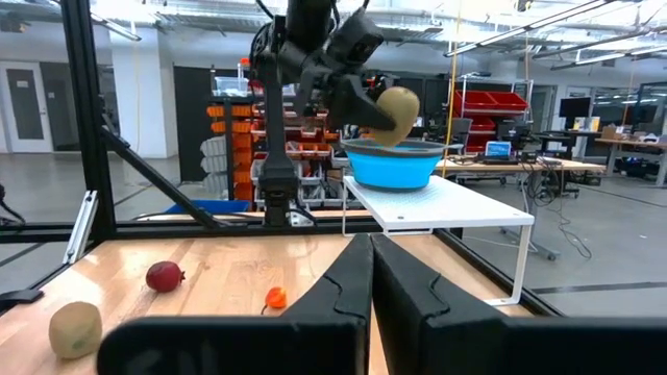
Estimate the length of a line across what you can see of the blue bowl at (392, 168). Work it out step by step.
Real size: about 14.7 cm
Edge pixels: (350, 163), (435, 166)
Size in pixels = sqrt((435 - 350)^2 + (166 - 163)^2) = 85 px
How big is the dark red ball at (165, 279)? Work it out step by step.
Real size: about 4.5 cm
Edge pixels: (165, 261), (165, 292)
Size in pixels = 292 - 261 = 31 px
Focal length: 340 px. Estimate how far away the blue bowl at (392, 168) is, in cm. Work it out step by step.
Depth = focal length * real size / size in pixels = 340 * 14.7 / 85 = 58.8 cm
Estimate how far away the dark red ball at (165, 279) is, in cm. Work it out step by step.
Depth = focal length * real size / size in pixels = 340 * 4.5 / 31 = 49.4 cm
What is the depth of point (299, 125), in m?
2.327
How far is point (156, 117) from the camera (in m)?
4.800
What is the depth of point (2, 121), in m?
4.366
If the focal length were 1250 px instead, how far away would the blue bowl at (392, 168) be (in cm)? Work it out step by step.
Depth = focal length * real size / size in pixels = 1250 * 14.7 / 85 = 216.2 cm
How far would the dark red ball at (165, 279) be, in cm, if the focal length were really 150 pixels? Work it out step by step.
Depth = focal length * real size / size in pixels = 150 * 4.5 / 31 = 21.8 cm
